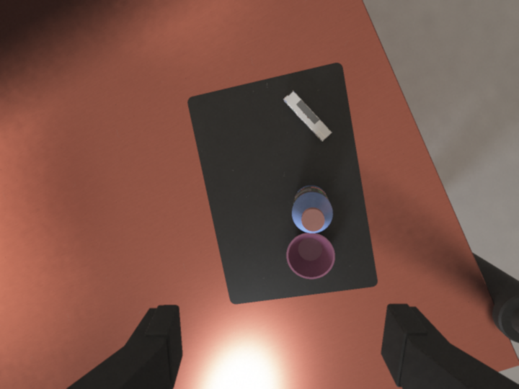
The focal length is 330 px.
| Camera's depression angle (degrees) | 79° |
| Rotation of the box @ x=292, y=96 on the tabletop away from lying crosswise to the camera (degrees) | 47° |
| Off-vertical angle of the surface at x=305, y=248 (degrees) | 90° |
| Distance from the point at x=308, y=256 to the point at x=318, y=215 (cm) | 18.6 centimetres |
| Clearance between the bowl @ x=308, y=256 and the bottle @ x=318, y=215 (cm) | 1.6 centimetres |
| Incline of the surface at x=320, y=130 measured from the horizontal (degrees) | 0° |
